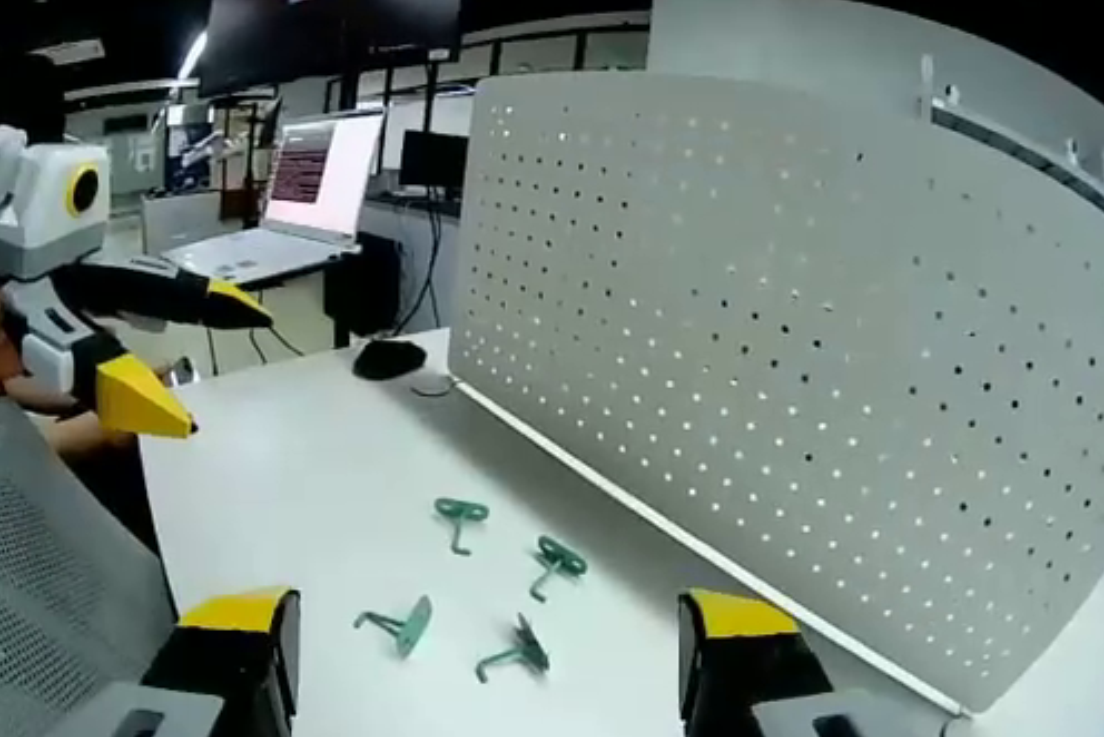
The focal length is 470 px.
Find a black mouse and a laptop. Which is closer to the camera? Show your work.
Black mouse: at (381, 361), depth: about 61.3 cm
Laptop: at (323, 152), depth: about 76.5 cm
Depths: 61.3 < 76.5
Answer: black mouse
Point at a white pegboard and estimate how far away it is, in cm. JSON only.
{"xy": [838, 335], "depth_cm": 24.3}
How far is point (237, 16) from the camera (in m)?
0.624
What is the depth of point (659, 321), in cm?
35.5
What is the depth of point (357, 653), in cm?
25.1
